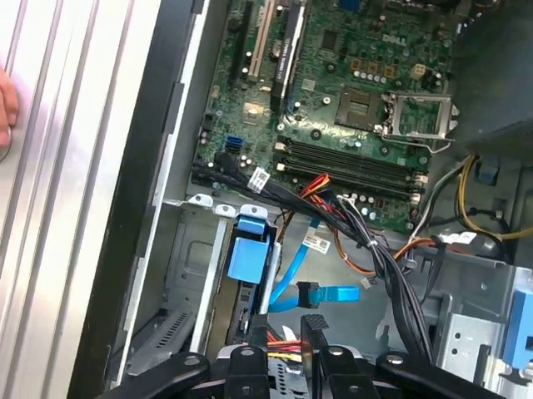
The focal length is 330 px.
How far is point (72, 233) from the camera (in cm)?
36.5
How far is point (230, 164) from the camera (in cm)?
29.2
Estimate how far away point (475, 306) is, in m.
0.234
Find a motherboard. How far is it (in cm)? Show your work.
Position in the image: (328, 86)
Opposite edges: (216, 71), (452, 128)
Size in pixels = √((452 − 216)² + (128 − 71)²) = 243 px
True size ≈ 25.0 cm
Depth = focal length × true size ÷ size in pixels = 330 × 25.0 ÷ 243 = 34.0 cm
